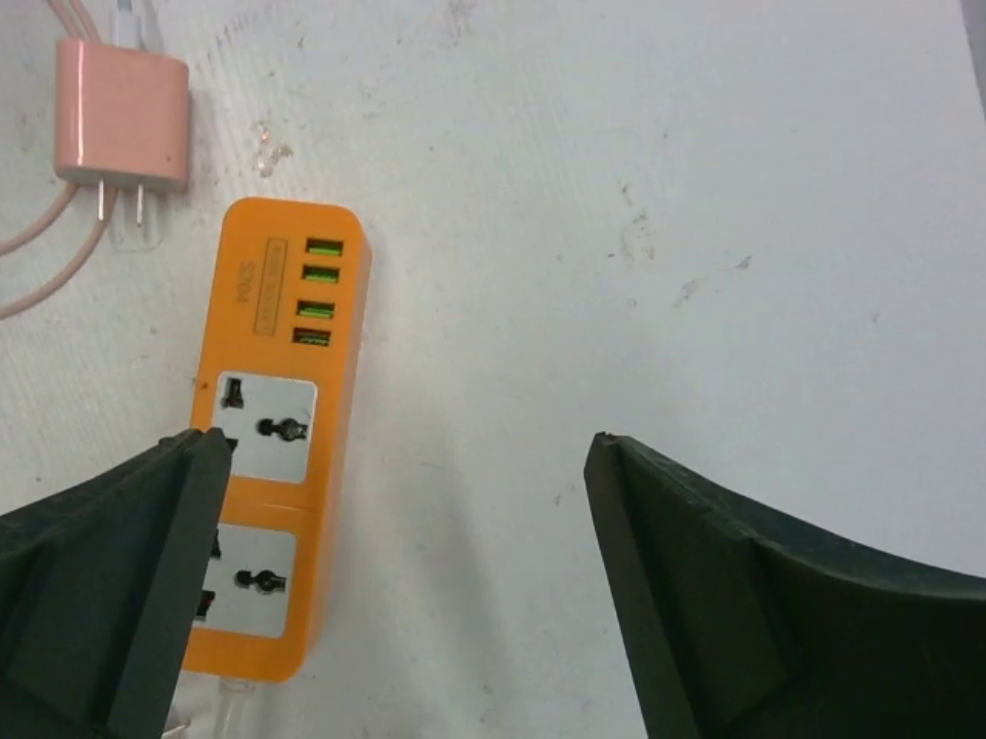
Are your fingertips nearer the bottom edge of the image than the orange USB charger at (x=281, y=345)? yes
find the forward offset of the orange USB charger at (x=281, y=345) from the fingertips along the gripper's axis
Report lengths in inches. 2.5
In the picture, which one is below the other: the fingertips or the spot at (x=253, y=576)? the spot at (x=253, y=576)
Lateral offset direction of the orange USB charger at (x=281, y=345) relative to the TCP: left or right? left
